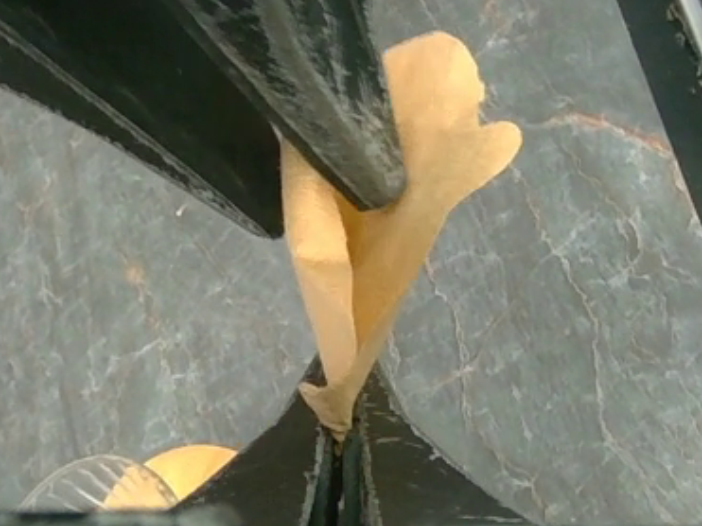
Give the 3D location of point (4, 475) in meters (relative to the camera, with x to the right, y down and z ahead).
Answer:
(-0.249, 0.153, 0.586)

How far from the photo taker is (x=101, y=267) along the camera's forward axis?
0.613 m

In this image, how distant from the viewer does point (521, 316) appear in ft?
1.448

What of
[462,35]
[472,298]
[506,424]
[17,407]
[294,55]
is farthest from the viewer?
[17,407]

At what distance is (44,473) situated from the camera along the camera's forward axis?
568mm

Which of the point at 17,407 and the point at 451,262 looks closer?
the point at 451,262

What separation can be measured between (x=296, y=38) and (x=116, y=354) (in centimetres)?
51.4

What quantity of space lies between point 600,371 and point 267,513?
1.184 feet

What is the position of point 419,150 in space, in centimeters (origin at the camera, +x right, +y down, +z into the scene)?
(0.9, -1.5, 11.2)

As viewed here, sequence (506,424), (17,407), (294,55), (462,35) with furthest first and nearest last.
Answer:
(17,407) > (462,35) > (506,424) > (294,55)

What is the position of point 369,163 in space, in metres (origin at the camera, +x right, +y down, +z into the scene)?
(0.002, -0.013, 0.108)

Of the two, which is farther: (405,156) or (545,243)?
(545,243)

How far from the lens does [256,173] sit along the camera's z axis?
0.130m

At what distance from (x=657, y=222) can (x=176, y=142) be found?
35.8 cm

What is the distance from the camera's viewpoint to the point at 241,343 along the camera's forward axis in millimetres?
525

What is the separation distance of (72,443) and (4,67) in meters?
0.511

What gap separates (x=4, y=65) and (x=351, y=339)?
5.4 centimetres

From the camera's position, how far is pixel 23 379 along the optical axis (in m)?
0.612

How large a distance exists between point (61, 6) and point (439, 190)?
0.172 ft

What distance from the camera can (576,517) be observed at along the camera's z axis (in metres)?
0.392

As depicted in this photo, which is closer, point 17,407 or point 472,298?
point 472,298

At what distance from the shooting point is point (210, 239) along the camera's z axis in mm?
571

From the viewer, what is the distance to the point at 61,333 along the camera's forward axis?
610 millimetres
